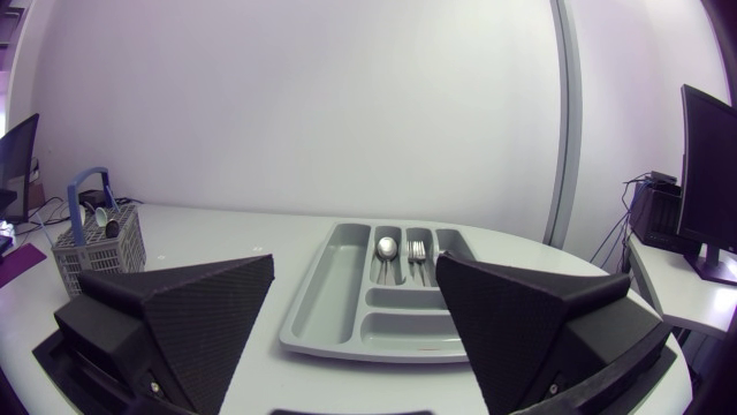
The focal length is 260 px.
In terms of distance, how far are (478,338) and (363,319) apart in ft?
0.81

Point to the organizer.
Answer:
[392, 306]

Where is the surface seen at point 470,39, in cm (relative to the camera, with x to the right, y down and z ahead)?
(36.5, -50.2, 68.7)

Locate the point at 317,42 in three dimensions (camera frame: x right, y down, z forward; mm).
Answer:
(-125, -470, 705)

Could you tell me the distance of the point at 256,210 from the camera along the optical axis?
82.5cm

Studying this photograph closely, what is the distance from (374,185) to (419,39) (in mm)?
483

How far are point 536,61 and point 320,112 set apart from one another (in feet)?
2.57

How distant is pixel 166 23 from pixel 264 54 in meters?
0.53

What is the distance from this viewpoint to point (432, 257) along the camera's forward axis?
1.587ft

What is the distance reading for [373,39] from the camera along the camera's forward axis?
2.298 feet

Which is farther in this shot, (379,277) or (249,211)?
(249,211)

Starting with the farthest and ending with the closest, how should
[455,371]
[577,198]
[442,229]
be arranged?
[577,198] → [442,229] → [455,371]

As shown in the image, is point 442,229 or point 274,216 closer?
point 442,229

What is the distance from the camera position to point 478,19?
66.6cm

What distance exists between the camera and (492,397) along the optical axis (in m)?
0.05

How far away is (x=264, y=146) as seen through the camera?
0.78 meters

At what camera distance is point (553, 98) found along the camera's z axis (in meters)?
0.71

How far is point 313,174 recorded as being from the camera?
79.5 centimetres
